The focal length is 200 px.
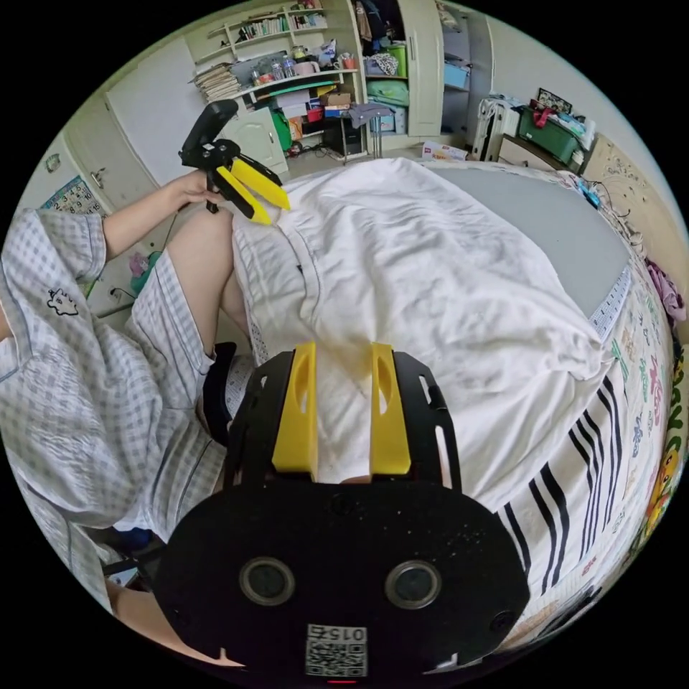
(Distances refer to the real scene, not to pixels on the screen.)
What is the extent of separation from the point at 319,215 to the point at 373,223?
0.099 m

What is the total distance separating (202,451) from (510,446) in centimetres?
50.2

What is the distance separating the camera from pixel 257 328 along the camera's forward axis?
9.27 inches

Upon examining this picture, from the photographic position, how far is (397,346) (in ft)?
0.681

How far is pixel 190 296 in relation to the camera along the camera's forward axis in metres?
0.361

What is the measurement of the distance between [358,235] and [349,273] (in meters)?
0.078

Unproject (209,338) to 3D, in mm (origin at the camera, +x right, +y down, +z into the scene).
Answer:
(-338, -26, 446)

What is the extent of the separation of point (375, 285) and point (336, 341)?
8.7cm

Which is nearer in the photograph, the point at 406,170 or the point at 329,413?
the point at 329,413

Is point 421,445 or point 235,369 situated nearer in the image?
point 421,445

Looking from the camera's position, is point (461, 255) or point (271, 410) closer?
point (271, 410)

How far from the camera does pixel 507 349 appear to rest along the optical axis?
0.626 ft

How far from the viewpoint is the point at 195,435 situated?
342mm

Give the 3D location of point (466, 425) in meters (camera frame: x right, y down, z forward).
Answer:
(0.122, 0.076, 0.170)

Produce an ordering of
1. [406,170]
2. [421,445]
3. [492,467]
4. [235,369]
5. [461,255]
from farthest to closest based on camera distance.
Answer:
[235,369] > [406,170] > [461,255] > [492,467] > [421,445]

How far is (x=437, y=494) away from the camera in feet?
0.146

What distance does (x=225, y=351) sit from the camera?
1.920ft

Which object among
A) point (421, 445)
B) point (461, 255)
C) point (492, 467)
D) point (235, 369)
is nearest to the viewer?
point (421, 445)

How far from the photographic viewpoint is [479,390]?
0.180 metres

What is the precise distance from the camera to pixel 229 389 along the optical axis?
45.7 centimetres

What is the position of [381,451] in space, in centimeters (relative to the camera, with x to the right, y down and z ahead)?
(1.3, 3.5, 6.3)

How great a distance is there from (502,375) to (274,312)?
279mm

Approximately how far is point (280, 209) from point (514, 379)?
0.455 meters
